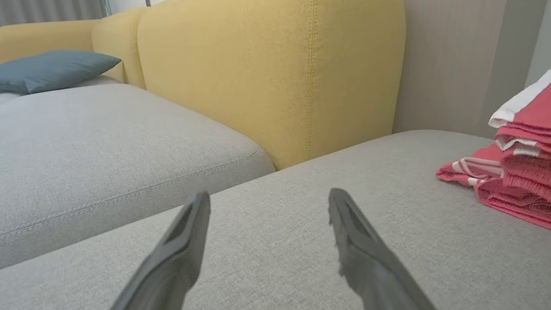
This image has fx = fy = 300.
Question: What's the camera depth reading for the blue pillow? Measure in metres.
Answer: It's roughly 1.278 m from the lens.

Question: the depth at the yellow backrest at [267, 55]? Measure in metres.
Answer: I'd say 0.616 m.

